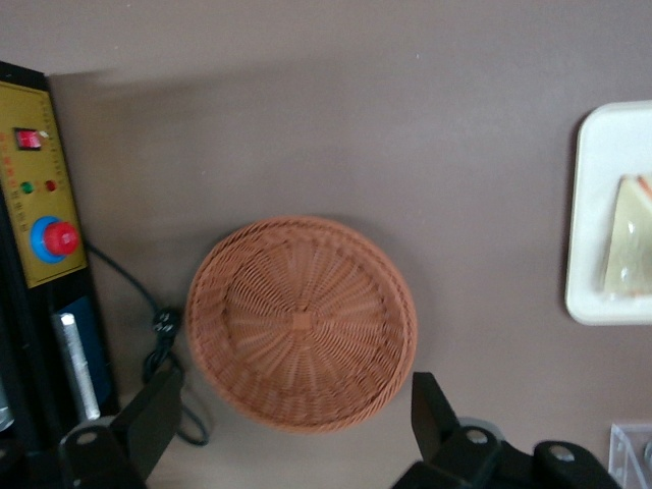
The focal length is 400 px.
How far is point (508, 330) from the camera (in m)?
0.524
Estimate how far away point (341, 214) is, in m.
0.511
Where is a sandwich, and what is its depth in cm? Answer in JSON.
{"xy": [629, 238], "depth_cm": 48.0}
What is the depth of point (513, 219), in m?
0.492
